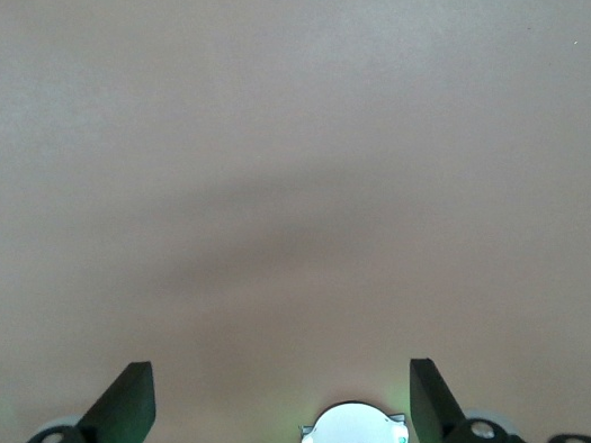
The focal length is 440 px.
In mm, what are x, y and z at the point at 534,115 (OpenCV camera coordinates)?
(337, -150, 595)

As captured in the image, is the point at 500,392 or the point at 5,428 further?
the point at 5,428

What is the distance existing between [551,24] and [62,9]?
0.68m

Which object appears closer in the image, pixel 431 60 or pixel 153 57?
pixel 431 60

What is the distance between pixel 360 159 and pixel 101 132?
1.293ft

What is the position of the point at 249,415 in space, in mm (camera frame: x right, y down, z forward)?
(-82, 348, 793)

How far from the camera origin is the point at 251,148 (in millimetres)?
651

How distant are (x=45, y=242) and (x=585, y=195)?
33.44 inches

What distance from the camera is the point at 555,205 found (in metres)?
0.63

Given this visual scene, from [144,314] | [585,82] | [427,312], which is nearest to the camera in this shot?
[585,82]

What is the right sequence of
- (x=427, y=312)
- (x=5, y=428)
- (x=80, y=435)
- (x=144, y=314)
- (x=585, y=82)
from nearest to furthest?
(x=80, y=435) < (x=585, y=82) < (x=427, y=312) < (x=144, y=314) < (x=5, y=428)

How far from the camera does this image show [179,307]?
2.434 feet

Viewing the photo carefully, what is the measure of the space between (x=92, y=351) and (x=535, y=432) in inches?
30.93

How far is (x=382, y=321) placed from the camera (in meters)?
0.71

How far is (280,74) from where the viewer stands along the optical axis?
24.22 inches

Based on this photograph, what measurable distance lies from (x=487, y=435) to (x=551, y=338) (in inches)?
27.93

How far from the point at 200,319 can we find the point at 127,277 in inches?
5.53

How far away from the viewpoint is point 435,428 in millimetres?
119

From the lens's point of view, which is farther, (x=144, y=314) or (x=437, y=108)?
(x=144, y=314)

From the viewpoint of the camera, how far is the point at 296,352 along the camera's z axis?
2.446ft

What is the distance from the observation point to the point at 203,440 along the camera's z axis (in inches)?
32.25

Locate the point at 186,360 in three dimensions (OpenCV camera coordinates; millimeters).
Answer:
(-189, 242, 771)

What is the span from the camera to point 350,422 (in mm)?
731
